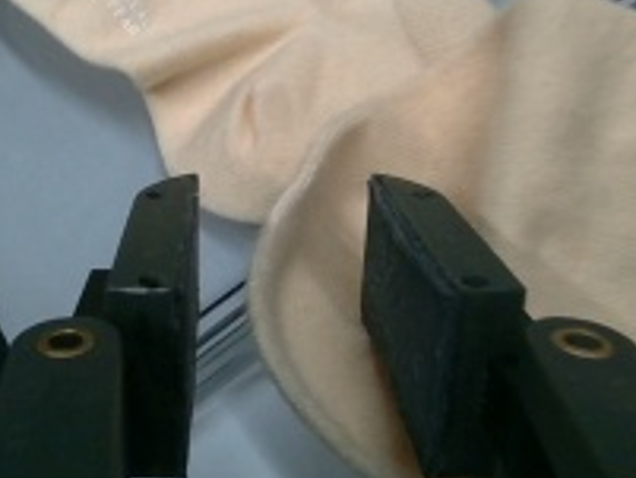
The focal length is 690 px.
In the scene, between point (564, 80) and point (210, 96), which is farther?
point (210, 96)

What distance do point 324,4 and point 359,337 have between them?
8.5cm

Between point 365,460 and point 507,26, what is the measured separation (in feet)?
0.233

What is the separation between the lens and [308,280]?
0.102 meters

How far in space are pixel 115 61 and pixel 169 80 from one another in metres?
0.013

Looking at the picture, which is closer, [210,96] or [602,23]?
[602,23]

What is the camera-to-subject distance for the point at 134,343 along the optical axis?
71mm

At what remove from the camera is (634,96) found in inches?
4.21

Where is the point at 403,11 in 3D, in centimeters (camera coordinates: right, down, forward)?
(1.8, -4.8, 14.5)

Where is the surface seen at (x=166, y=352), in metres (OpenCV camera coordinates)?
(-0.016, 0.012, 0.072)

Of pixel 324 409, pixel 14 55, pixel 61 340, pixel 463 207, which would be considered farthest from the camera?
pixel 14 55

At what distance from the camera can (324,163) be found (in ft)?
0.358

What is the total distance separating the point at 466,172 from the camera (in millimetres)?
113

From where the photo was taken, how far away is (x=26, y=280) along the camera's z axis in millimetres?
138

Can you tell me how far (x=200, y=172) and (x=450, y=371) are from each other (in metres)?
0.073

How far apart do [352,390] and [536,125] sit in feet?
0.156

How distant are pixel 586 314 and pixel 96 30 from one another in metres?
0.116

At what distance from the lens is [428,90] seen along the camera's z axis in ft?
0.382

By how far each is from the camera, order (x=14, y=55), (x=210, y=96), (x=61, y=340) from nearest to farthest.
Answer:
(x=61, y=340)
(x=210, y=96)
(x=14, y=55)

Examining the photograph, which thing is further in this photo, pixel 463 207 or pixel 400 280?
pixel 463 207

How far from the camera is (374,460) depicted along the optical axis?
0.086 meters

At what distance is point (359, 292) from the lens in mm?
101

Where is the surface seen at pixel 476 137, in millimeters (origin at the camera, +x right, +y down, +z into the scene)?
(25, -16, 114)
